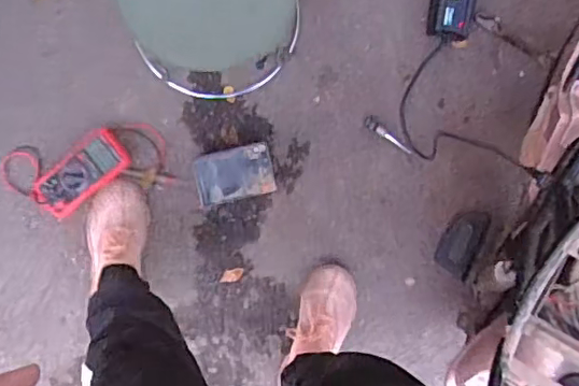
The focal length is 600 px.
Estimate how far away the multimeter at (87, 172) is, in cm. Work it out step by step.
Edges: (40, 205), (121, 141)
Actual size ≈ 20.7 cm
Size in pixels = √((121 - 40)² + (205 - 141)²) = 103 px
Depth = focal length × actual size / size in pixels = 600 × 20.7 / 103 = 120.6 cm
